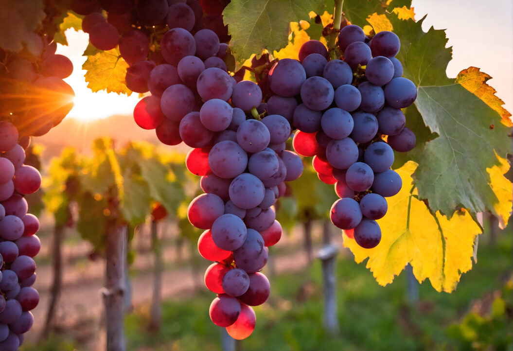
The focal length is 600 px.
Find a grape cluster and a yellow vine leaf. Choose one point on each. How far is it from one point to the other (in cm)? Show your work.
Grape cluster: at (348, 121), depth: about 31.5 cm
Yellow vine leaf: at (419, 240), depth: about 39.2 cm
Gap across the image: about 9.1 cm
Depth gap = 39.2 - 31.5 = 7.7 cm
Straight-line distance = sqrt(gap across the image^2 + depth gap^2) = sqrt(9.1^2 + 7.7^2) = 11.9 cm
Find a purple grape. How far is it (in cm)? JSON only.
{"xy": [251, 253], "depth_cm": 30.1}
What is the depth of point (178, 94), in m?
0.320
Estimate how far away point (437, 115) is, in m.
0.357
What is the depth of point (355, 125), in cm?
32.2
